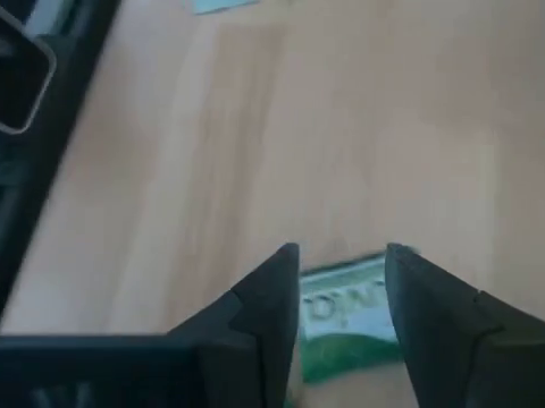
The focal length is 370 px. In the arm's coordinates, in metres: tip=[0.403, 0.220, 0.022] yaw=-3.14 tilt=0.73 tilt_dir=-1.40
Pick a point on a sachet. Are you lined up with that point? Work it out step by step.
Sachet: pixel (345, 308)
Going straight down, the gripper lands at: (350, 278)
Gap right in the image ≈ -0.002 m
Gap up in the image ≈ -0.011 m
Image right, in the arm's axes = (cos(yaw), sin(yaw)) = (cos(-3.14), sin(-3.14)) = (-1.000, -0.002)
Image up, in the arm's axes = (-sin(yaw), cos(yaw)) = (0.002, -1.000)
Move = gap right * image right + gap up * image up = -0.002 * (-1.000, -0.002) + (-0.011) * (0.002, -1.000) = (0.002, 0.011) m
Target = tip + move = (0.403, 0.220) + (0.002, 0.011) = (0.405, 0.231) m
Length of the move = sqrt(0.002^2 + 0.011^2) = 0.011 m
Lined up (within 0.02 m)? 0.011 < 0.02, so yes
